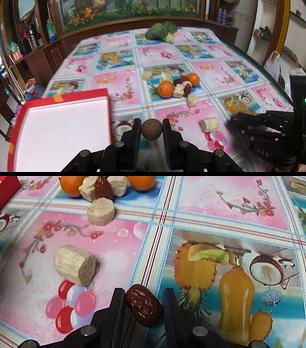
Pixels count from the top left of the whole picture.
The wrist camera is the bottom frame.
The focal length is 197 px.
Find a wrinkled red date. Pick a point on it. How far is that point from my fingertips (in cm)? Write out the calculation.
Where the fingertips would meet: pixel (143, 299), depth ≈ 12.9 cm
Wrinkled red date: pixel (145, 306), depth ≈ 10.8 cm
Forward = object depth - fingertip depth = 10.8 - 12.9 = -2.1 cm
Right of the fingertips ≈ 0.1 cm
Down from the fingertips ≈ -0.2 cm
Distance = sqrt(forward^2 + right^2 + down^2) = sqrt((-2.1)^2 + 0.1^2 + (-0.2)^2) = 2.1 cm
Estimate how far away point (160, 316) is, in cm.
10.9
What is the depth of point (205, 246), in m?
0.156
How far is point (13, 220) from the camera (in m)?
0.195
